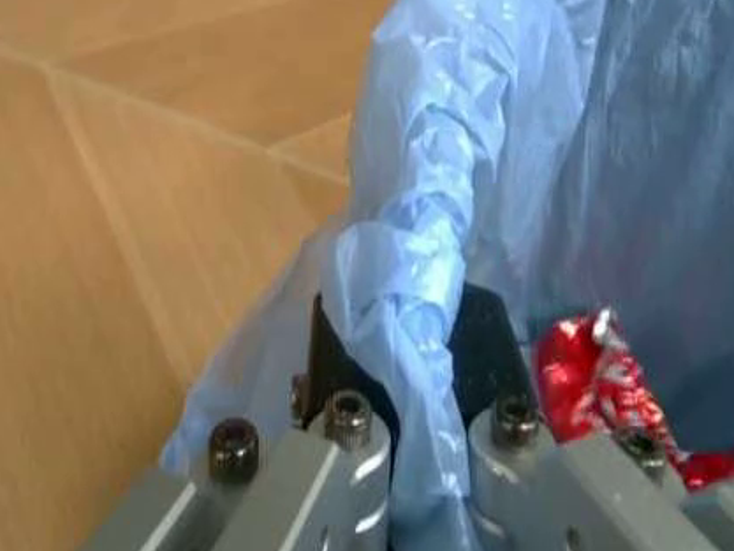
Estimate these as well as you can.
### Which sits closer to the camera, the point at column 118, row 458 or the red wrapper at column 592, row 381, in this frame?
Of the two, the point at column 118, row 458 and the red wrapper at column 592, row 381, the one nearest the camera is the red wrapper at column 592, row 381.

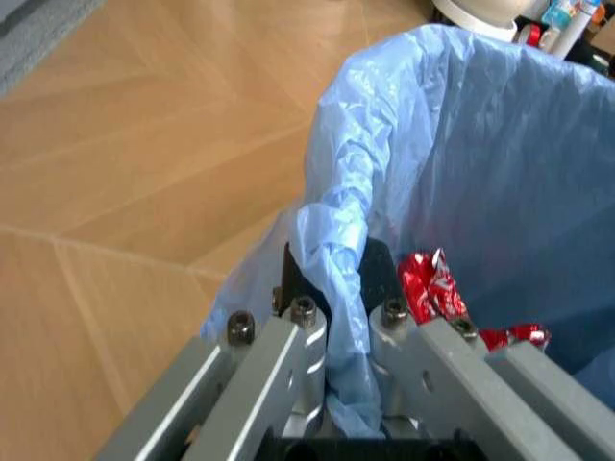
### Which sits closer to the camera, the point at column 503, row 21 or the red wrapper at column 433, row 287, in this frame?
Of the two, the point at column 503, row 21 and the red wrapper at column 433, row 287, the one nearest the camera is the red wrapper at column 433, row 287.

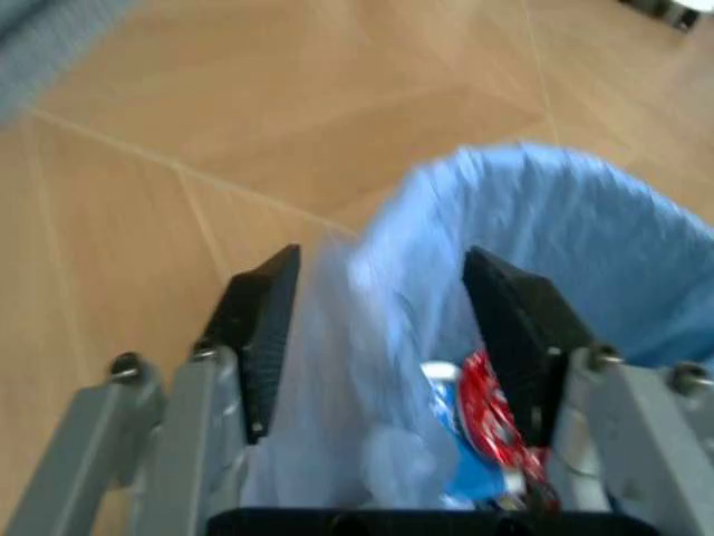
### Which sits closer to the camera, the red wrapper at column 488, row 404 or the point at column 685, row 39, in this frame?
Of the two, the red wrapper at column 488, row 404 and the point at column 685, row 39, the one nearest the camera is the red wrapper at column 488, row 404.

